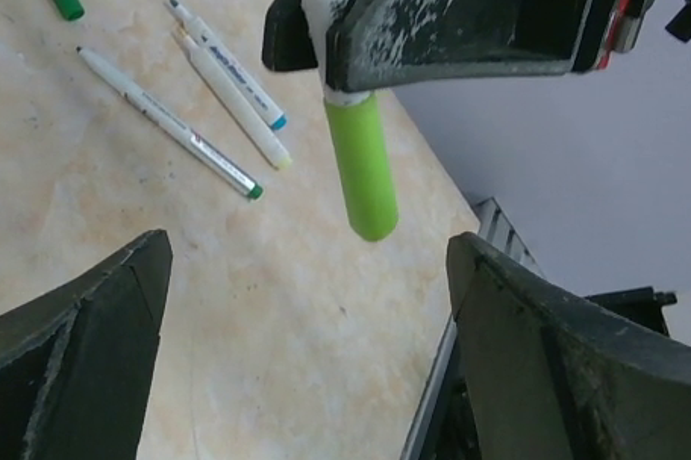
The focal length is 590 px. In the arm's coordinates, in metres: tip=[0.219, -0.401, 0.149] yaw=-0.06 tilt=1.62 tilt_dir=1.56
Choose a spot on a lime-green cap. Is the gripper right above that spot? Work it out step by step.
Lime-green cap: pixel (356, 138)
Going straight down, the gripper lands at: (310, 246)
Offset right in the picture ≈ -0.017 m, ignoring height (the point only appears right of the landing spot because of the viewpoint)
Offset up in the picture ≈ 0.002 m
Picture right, in the arm's axes = (cos(yaw), sin(yaw)) = (cos(-0.06), sin(-0.06)) = (0.998, -0.060)
Picture up, in the arm's axes = (-sin(yaw), cos(yaw)) = (0.060, 0.998)
Move = offset right × picture right + offset up × picture up = -0.017 × (0.998, -0.060) + 0.002 × (0.060, 0.998) = (-0.017, 0.003) m
Goal = tip + move = (0.219, -0.401) + (-0.017, 0.003) = (0.202, -0.398) m
Distance to move = √((-0.017)² + 0.003²) = 0.017 m
Lined up (within 0.02 m)? 0.017 < 0.02, so yes
